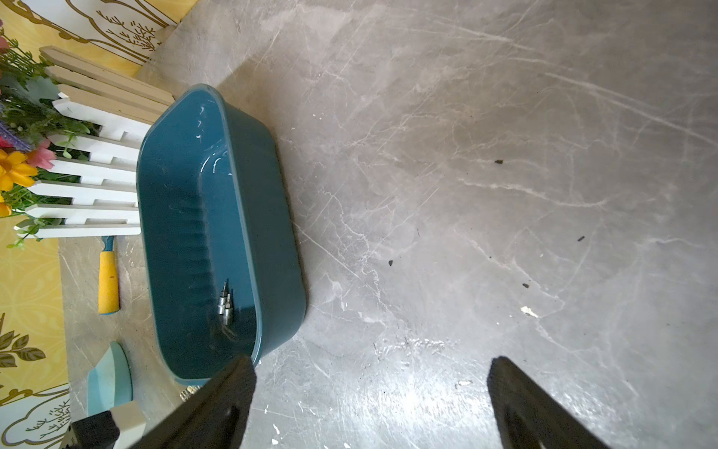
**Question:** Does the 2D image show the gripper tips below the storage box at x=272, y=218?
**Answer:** yes

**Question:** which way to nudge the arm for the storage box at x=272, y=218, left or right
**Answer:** left

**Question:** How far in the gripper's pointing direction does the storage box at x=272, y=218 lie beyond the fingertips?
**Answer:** around 0.144 metres

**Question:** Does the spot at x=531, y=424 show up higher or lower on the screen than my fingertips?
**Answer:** lower

